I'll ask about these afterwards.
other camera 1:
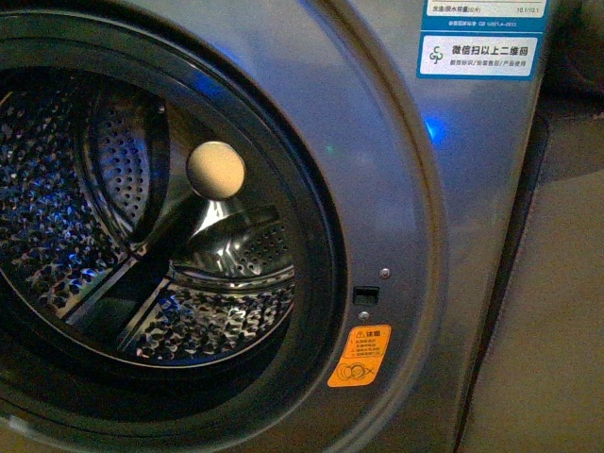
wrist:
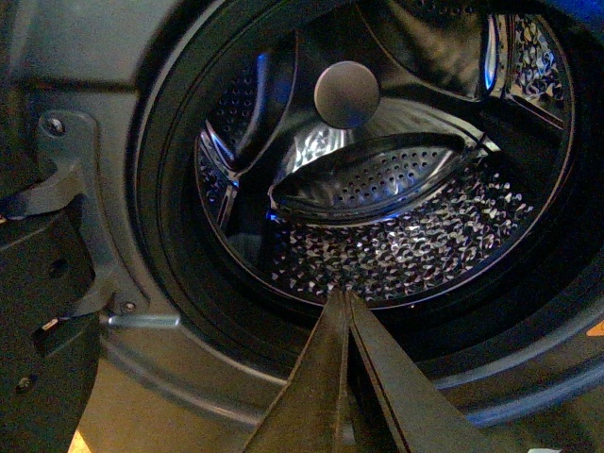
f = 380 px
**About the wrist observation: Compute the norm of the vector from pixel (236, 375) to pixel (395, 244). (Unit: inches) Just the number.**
16.9

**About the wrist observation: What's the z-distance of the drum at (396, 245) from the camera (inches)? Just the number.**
26.8

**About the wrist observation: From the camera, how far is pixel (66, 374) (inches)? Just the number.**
9.7

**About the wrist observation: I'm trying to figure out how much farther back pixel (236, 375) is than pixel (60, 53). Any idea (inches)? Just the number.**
6.0

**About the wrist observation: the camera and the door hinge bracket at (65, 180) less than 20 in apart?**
Yes.

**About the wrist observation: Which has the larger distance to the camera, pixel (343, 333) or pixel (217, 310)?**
pixel (217, 310)

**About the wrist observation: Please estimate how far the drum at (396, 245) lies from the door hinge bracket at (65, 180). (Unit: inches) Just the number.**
22.2

